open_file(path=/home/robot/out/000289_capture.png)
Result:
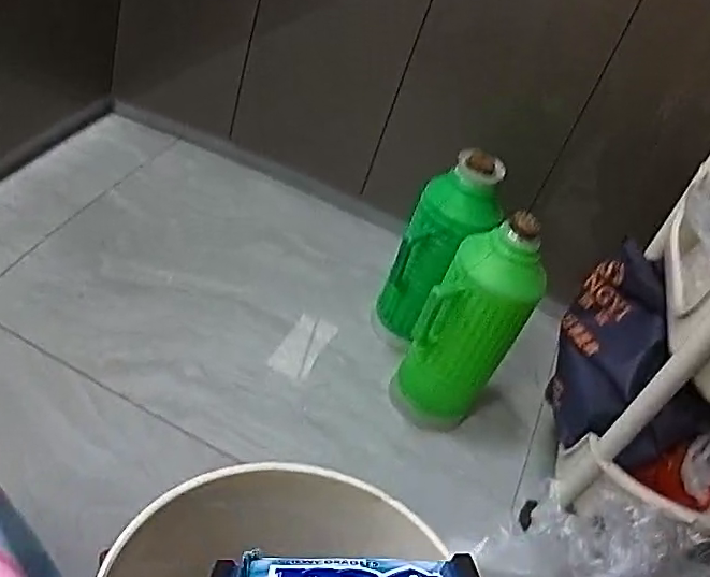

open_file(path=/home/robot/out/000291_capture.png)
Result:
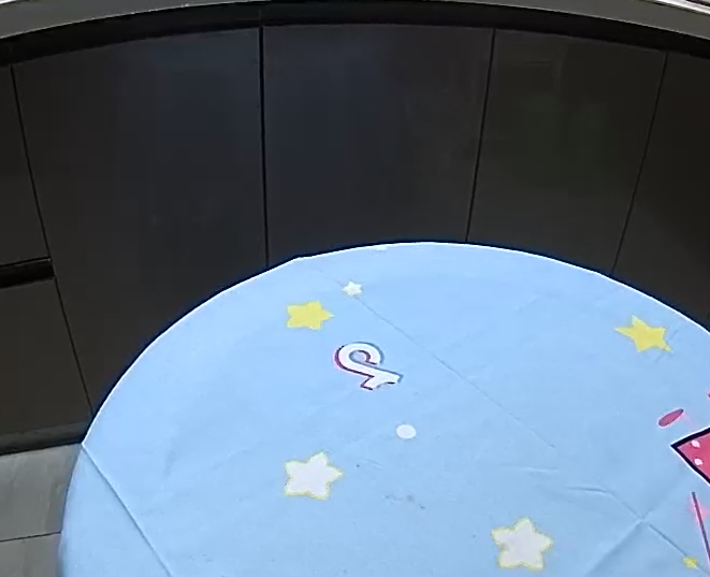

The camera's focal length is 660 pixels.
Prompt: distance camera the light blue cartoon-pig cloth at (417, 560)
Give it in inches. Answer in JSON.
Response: {"result_in": 13.8}

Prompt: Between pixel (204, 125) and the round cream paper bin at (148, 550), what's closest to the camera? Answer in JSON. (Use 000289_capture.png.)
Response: {"result": "round cream paper bin at (148, 550)"}

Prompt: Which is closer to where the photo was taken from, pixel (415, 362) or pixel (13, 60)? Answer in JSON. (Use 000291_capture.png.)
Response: {"result": "pixel (415, 362)"}

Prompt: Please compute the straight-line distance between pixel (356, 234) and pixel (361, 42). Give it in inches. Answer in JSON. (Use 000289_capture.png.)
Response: {"result_in": 15.0}

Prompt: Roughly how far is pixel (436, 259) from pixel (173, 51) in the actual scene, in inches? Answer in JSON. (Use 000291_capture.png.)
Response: {"result_in": 18.9}

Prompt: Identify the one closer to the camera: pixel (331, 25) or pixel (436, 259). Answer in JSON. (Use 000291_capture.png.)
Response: {"result": "pixel (436, 259)"}

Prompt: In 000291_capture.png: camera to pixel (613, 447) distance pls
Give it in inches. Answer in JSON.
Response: {"result_in": 17.0}

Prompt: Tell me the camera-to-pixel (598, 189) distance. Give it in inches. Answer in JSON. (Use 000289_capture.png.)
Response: {"result_in": 43.6}

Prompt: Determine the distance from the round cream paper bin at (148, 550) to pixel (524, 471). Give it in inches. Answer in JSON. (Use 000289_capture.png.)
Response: {"result_in": 31.5}

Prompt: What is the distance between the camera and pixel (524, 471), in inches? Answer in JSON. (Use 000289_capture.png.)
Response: {"result_in": 39.3}

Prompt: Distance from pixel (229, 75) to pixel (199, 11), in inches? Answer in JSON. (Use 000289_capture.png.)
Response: {"result_in": 5.9}

